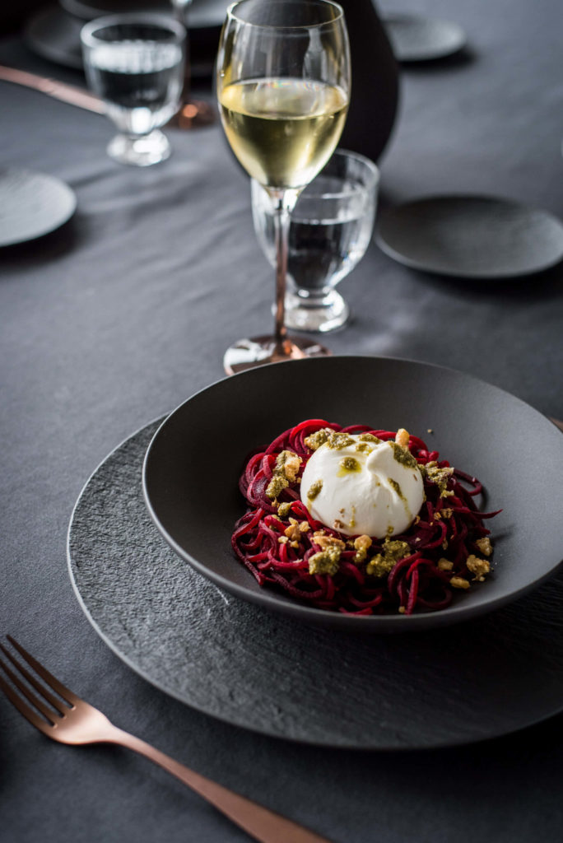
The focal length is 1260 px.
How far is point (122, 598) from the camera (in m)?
0.58
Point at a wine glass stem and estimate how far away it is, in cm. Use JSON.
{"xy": [281, 255], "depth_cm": 75.3}
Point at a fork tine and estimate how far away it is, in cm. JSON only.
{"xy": [45, 674], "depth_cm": 56.4}
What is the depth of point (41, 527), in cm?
65.2
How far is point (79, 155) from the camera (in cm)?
102.7
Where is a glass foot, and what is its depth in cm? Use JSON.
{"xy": [269, 352], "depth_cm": 77.9}
